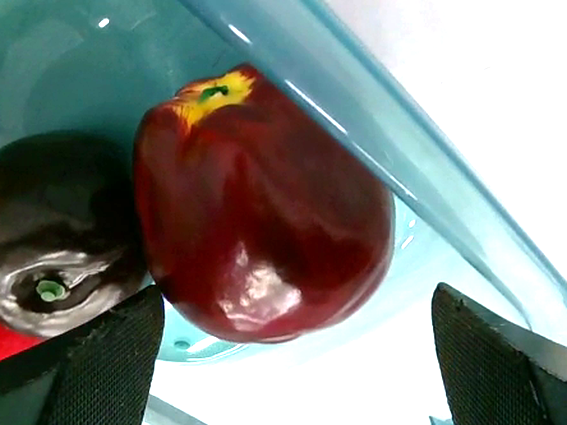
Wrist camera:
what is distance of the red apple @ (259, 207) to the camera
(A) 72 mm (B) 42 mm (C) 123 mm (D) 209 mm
(C)
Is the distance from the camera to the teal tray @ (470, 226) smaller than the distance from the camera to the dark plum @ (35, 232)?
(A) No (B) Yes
(B)
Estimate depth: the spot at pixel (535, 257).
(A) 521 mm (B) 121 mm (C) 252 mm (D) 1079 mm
(B)
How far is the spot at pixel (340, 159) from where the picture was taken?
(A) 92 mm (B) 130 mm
(B)
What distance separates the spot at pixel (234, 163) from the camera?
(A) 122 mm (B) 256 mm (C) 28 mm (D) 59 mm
(A)
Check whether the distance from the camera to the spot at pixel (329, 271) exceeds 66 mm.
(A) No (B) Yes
(B)
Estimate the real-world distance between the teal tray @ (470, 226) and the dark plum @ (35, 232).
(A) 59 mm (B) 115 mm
(B)
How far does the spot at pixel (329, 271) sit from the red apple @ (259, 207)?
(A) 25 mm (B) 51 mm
(A)
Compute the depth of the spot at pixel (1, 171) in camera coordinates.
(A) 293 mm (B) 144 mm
(B)
